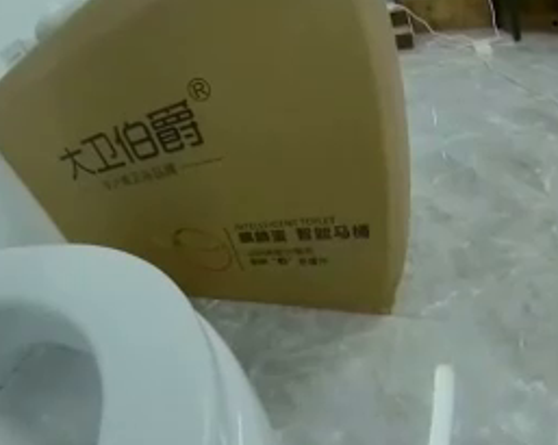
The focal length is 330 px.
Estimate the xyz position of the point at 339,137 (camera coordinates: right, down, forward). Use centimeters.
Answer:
(8.3, -11.3, 48.4)

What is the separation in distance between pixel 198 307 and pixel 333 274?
0.334 metres

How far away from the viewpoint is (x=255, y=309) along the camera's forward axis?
0.731 m

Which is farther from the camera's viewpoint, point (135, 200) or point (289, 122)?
point (135, 200)

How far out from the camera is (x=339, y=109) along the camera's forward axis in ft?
1.509

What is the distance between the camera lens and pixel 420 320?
0.642m

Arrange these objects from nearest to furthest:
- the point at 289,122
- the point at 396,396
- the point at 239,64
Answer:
the point at 239,64, the point at 289,122, the point at 396,396

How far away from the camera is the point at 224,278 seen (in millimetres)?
723

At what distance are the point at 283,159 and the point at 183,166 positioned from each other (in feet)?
0.554

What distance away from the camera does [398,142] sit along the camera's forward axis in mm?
530

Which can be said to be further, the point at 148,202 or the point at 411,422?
the point at 148,202

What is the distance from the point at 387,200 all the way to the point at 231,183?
0.240 metres

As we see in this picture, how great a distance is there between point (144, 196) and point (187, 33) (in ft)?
1.049

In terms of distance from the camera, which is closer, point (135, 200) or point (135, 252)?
point (135, 200)

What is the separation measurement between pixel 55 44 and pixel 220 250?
0.486 m

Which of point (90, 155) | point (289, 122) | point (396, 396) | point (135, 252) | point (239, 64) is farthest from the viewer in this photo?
point (135, 252)

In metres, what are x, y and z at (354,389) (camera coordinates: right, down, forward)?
(0.147, 0.272, 0.548)

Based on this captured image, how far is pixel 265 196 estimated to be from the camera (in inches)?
22.33

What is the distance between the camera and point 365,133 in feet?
1.549

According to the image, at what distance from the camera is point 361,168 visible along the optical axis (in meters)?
0.504

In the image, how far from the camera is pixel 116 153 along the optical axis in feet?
1.864

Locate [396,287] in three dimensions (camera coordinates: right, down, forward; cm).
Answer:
(22.6, 11.4, 65.8)

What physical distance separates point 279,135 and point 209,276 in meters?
0.370
